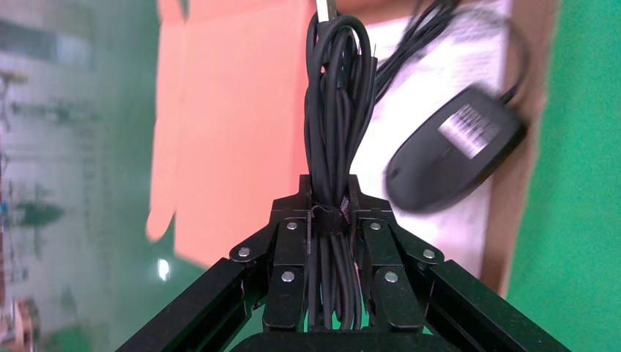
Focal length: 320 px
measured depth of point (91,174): 26 inches.
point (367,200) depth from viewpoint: 6 inches.
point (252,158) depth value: 13 inches.
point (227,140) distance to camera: 14 inches.
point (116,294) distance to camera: 25 inches.
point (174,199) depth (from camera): 17 inches.
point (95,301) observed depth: 28 inches.
